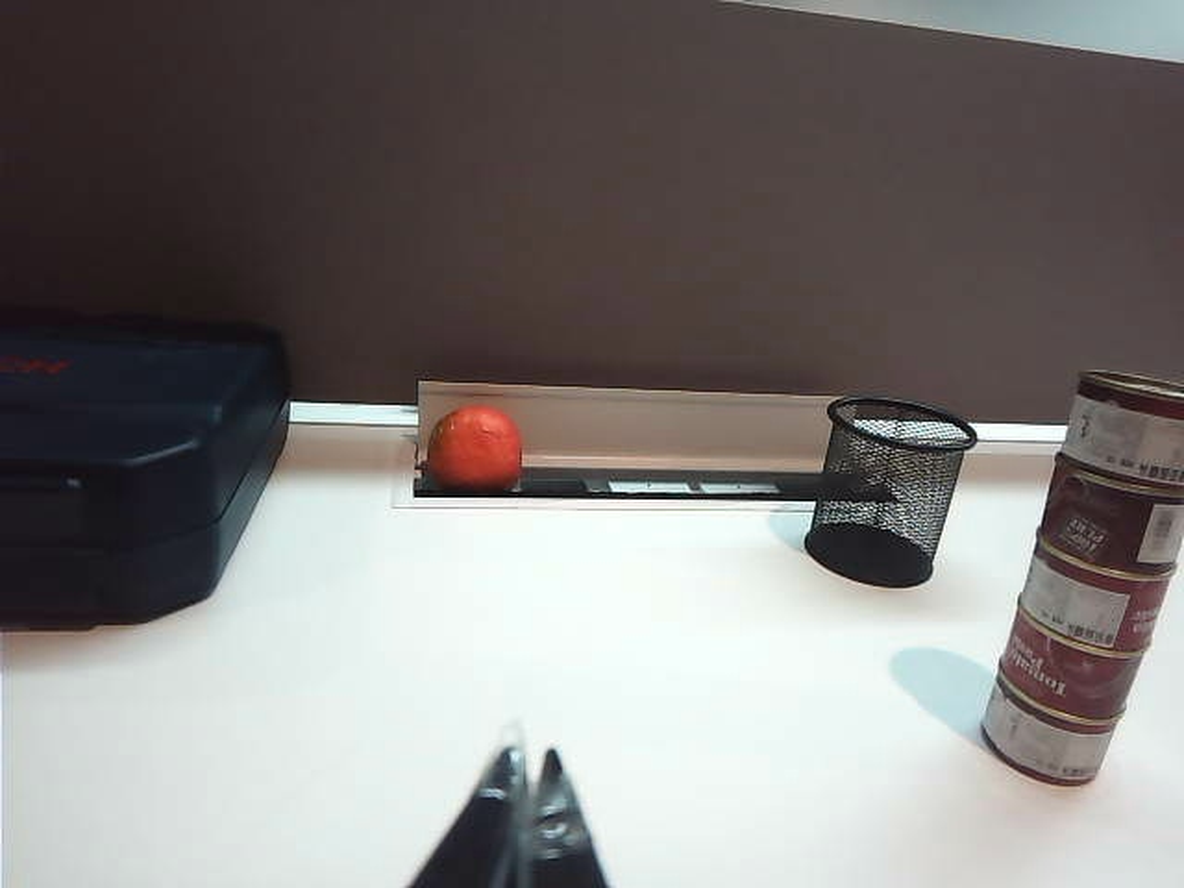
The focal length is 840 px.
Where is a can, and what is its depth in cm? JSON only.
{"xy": [1129, 417], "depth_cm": 32.9}
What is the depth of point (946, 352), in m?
0.763
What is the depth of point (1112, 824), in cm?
35.9
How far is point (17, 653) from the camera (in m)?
0.395
